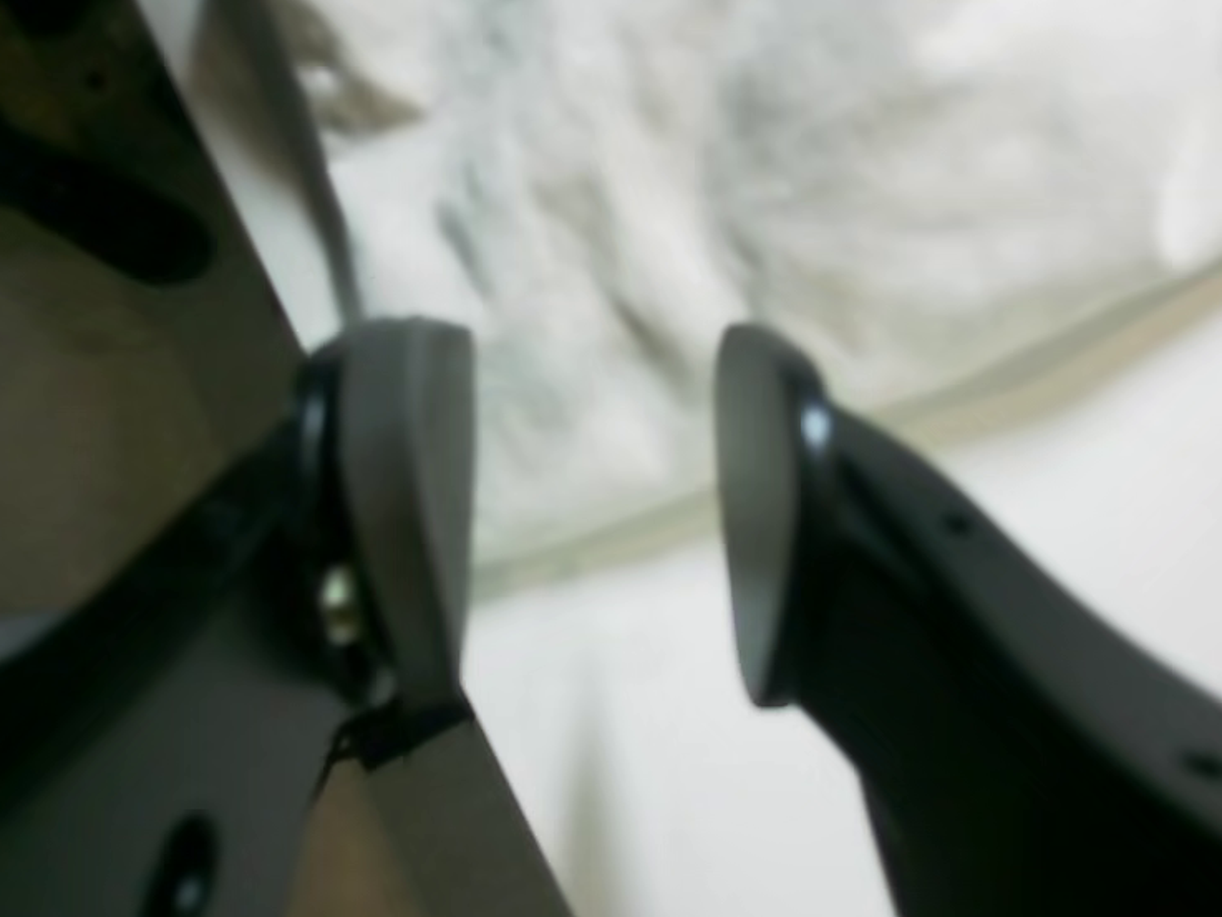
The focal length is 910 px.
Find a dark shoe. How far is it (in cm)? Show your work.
Location: (98, 208)
Edge pixels: (101, 260), (142, 186)
Apparent size = √((142 − 101)² + (260 − 186)²) = 85 px
Real size ≈ 9.4 cm
Distance from the camera = focal length × real size ÷ apparent size = 910 × 9.4 ÷ 85 = 100.6 cm
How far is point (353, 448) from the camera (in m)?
0.085
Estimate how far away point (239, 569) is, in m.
0.075
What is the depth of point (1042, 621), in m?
0.066
